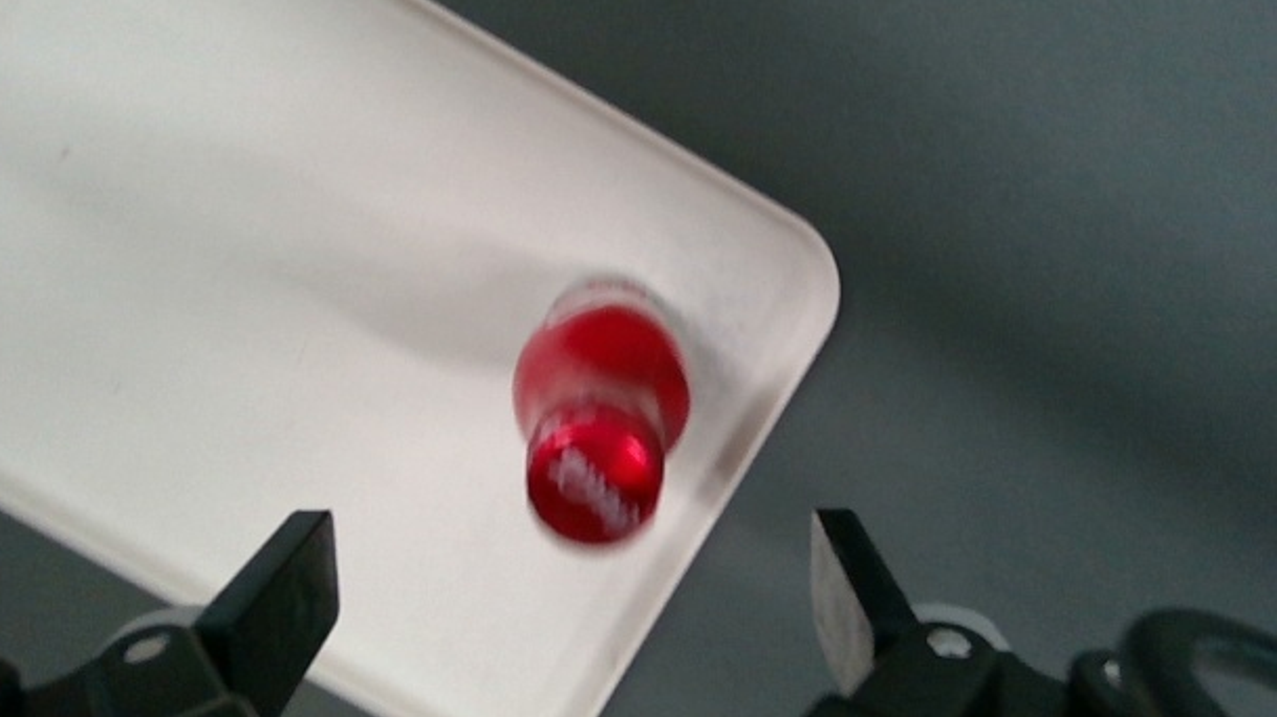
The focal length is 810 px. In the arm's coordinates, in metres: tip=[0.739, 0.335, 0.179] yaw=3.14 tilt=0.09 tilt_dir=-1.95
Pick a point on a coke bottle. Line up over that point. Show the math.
Coke bottle: pixel (600, 409)
Spot straight below the gripper: (567, 502)
Error right in the image ≈ 0.007 m
Error up in the image ≈ 0.017 m
Image right, in the arm's axes = (cos(yaw), sin(yaw)) = (cos(3.14), sin(3.14)) = (-1.000, 0.002)
Image up, in the arm's axes = (-sin(yaw), cos(yaw)) = (-0.002, -1.000)
Move = error right * image right + error up * image up = 0.007 * (-1.000, 0.002) + 0.017 * (-0.002, -1.000) = (-0.007, -0.017) m
Goal = tip + move = (0.739, 0.335) + (-0.007, -0.017) = (0.732, 0.318) m
Distance to move = sqrt((-0.007)^2 + (-0.017)^2) = 0.018 m
Already lined up (within 0.02 m)? 0.018 < 0.02, so yes
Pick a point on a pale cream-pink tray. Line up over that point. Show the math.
Pale cream-pink tray: pixel (248, 204)
Spot straight below the gripper: (567, 502)
Error right in the image ≈ -0.137 m
Error up in the image ≈ 0.067 m
Image right, in the arm's axes = (cos(yaw), sin(yaw)) = (cos(3.14), sin(3.14)) = (-1.000, 0.002)
Image up, in the arm's axes = (-sin(yaw), cos(yaw)) = (-0.002, -1.000)
Move = error right * image right + error up * image up = -0.137 * (-1.000, 0.002) + 0.067 * (-0.002, -1.000) = (0.137, -0.067) m
Goal = tip + move = (0.739, 0.335) + (0.137, -0.067) = (0.876, 0.268) m
Distance to move = sqrt(0.137^2 + (-0.067)^2) = 0.153 m
Already lined up (within 0.02 m)? 0.153 >= 0.02, so no
